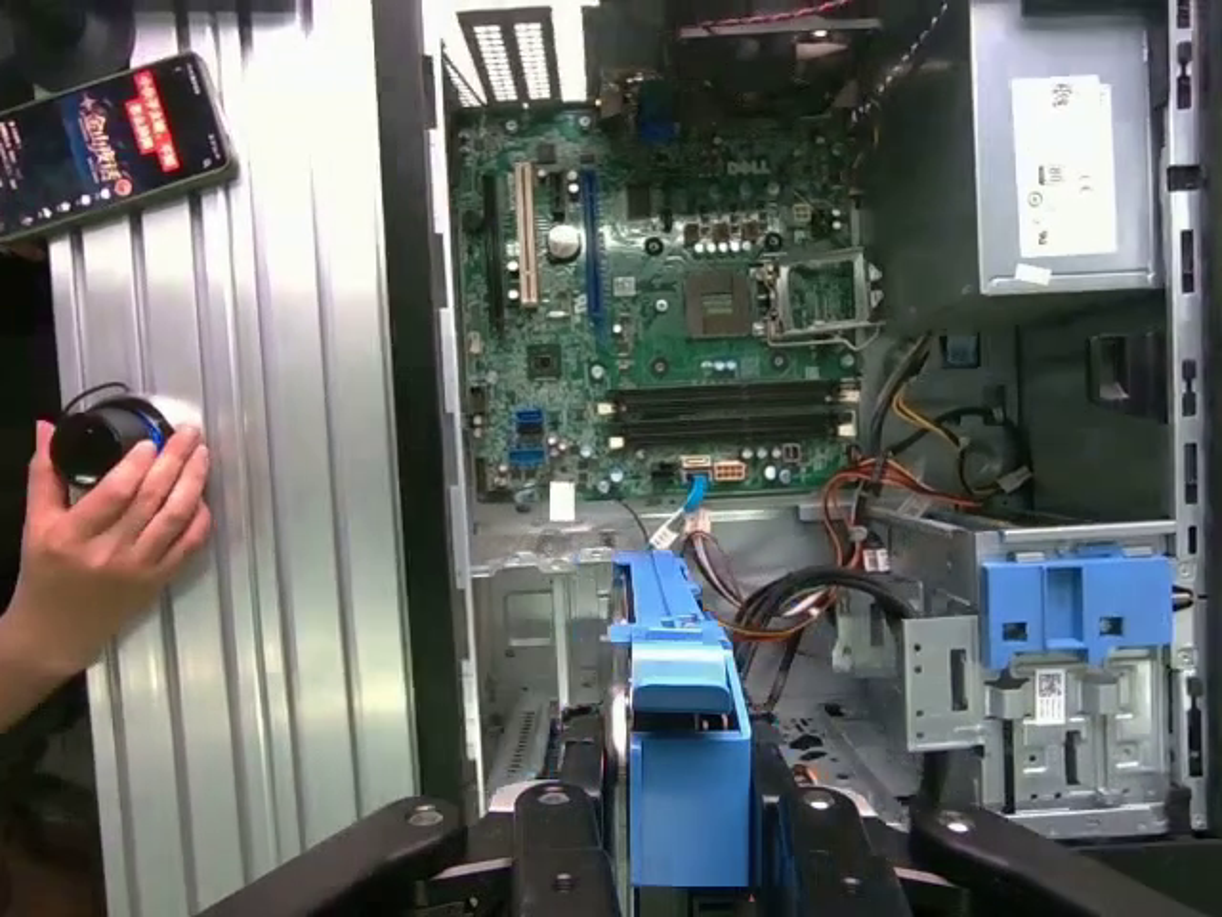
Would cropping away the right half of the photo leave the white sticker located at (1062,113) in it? no
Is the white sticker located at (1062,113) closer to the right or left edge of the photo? right
